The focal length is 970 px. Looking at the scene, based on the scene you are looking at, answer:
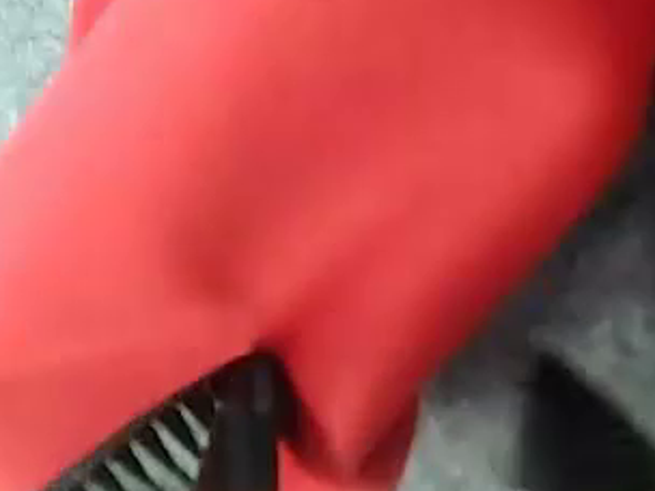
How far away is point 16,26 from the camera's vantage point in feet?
0.990

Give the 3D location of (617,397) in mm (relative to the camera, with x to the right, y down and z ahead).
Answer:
(46, 24, 153)

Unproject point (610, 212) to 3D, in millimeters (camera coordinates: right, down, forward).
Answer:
(45, -5, 155)

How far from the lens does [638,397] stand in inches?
5.94

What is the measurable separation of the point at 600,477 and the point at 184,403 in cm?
5.1

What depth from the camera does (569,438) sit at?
4.40 inches

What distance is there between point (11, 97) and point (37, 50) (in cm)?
2.1

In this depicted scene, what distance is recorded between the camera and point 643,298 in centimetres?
15.0

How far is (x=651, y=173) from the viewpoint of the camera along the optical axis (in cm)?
15.0

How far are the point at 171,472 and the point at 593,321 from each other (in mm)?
78

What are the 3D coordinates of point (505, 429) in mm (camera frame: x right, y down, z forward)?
(31, 32, 169)

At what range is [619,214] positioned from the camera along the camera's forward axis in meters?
0.154

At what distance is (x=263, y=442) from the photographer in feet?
0.398

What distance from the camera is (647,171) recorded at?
0.493 ft

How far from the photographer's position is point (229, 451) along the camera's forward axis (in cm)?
11.9
